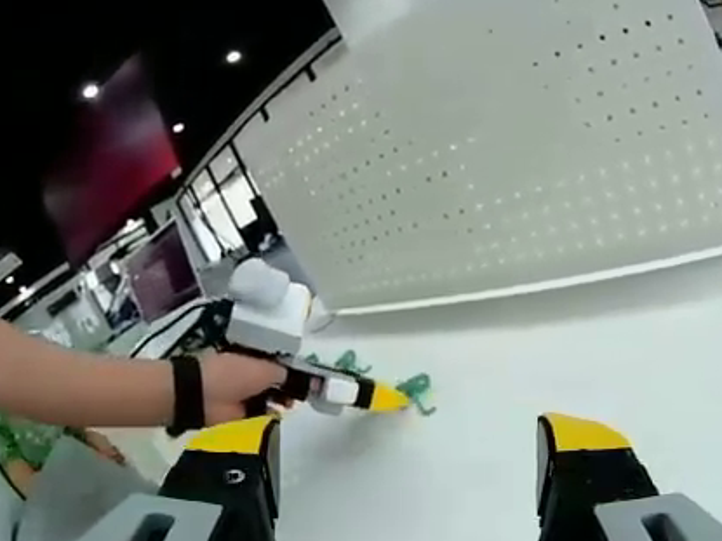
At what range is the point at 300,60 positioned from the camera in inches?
151.28

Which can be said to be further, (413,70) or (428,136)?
(428,136)

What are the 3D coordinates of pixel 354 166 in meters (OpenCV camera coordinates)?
(-0.012, -0.146, 0.503)

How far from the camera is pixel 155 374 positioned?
252 millimetres

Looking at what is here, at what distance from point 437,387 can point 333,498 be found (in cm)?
15.8

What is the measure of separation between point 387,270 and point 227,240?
5963mm

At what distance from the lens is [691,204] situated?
25.9 centimetres

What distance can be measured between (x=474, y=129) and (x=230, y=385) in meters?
0.354

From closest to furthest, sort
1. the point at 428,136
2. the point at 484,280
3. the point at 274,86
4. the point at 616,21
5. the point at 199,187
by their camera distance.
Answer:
1. the point at 616,21
2. the point at 428,136
3. the point at 484,280
4. the point at 274,86
5. the point at 199,187

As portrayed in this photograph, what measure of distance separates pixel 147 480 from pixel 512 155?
0.690 m

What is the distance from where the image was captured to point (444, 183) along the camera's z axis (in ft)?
1.423

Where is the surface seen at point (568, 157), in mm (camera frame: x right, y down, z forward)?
(213, -117, 325)

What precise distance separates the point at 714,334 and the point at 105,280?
6398 mm

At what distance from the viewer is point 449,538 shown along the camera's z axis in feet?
0.647

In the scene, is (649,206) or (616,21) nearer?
(616,21)

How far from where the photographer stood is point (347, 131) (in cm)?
48.0

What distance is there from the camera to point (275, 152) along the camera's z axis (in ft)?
1.931

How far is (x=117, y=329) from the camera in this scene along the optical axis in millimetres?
4460

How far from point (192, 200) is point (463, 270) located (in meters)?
6.836

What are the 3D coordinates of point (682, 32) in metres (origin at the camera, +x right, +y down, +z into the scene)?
(0.286, -0.217, 0.182)

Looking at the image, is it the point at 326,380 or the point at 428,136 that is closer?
the point at 326,380

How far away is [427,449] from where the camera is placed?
29.1cm

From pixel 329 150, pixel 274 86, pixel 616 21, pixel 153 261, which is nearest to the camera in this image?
pixel 616 21
